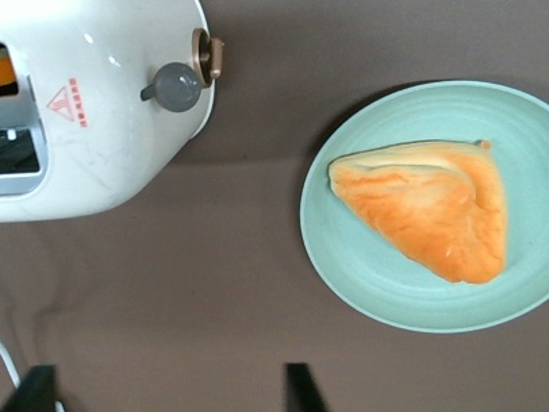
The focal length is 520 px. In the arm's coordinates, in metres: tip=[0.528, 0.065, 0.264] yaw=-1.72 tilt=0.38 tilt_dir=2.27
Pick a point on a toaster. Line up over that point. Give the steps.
Toaster: at (115, 57)
Where the gripper would land: (284, 124)
Gap right in the picture ~ -0.061 m
Gap up in the picture ~ 0.073 m
Picture right, in the arm's axes = (cos(yaw), sin(yaw)) = (cos(-1.72), sin(-1.72)) = (-0.149, -0.989)
Picture up, in the arm's axes = (-sin(yaw), cos(yaw)) = (0.989, -0.149)
Move = gap right * picture right + gap up * picture up = -0.061 * (-0.149, -0.989) + 0.073 * (0.989, -0.149) = (0.081, 0.049) m
New position = tip + move = (0.528, 0.065) + (0.081, 0.049) = (0.609, 0.114) m
Length of the move = sqrt(0.081**2 + 0.049**2) = 0.095 m
Already lined up (within 0.02 m)? 0.095 >= 0.02, so no
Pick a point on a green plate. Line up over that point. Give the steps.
Green plate: at (545, 160)
Where the gripper would land: (284, 124)
Gap right in the picture ~ 0.179 m
Gap up in the picture ~ -0.015 m
Picture right, in the arm's axes = (cos(yaw), sin(yaw)) = (cos(-1.72), sin(-1.72)) = (-0.149, -0.989)
Picture up, in the arm's axes = (-sin(yaw), cos(yaw)) = (0.989, -0.149)
Move = gap right * picture right + gap up * picture up = 0.179 * (-0.149, -0.989) + (-0.015) * (0.989, -0.149) = (-0.042, -0.175) m
New position = tip + move = (0.528, 0.065) + (-0.042, -0.175) = (0.486, -0.110) m
Length of the move = sqrt((-0.042)**2 + (-0.175)**2) = 0.180 m
Already lined up (within 0.02 m)? 0.180 >= 0.02, so no
